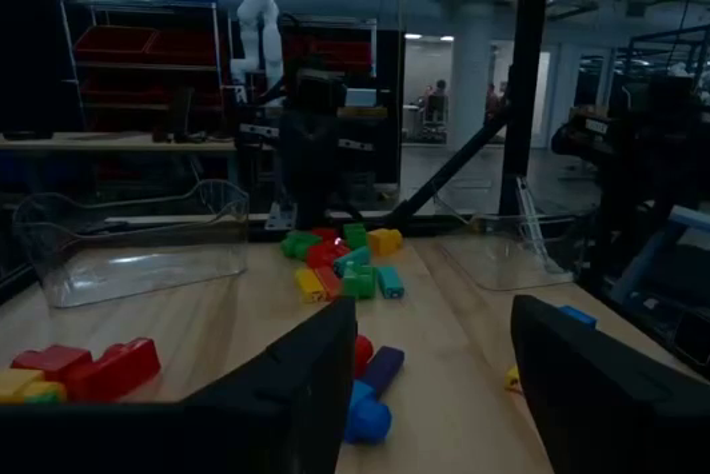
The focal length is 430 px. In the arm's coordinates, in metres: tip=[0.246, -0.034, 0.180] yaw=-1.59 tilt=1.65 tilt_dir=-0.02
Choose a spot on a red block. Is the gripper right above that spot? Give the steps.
Red block: pixel (108, 378)
Going straight down, the gripper lands: below the image
Gap right in the image: about -0.245 m
Gap up in the image: about 0.204 m
Image right, in the arm's axes = (cos(yaw), sin(yaw)) = (cos(-1.59), sin(-1.59)) = (-0.019, -1.000)
Image up, in the arm's axes = (-sin(yaw), cos(yaw)) = (1.000, -0.019)
Move = gap right * image right + gap up * image up = -0.245 * (-0.019, -1.000) + 0.204 * (1.000, -0.019) = (0.209, 0.241) m
Target = tip + move = (0.246, -0.034) + (0.209, 0.241) = (0.455, 0.207) m
Distance to move = sqrt(0.209^2 + 0.241^2) = 0.319 m
Lined up (within 0.02 m)? 0.319 >= 0.02, so no
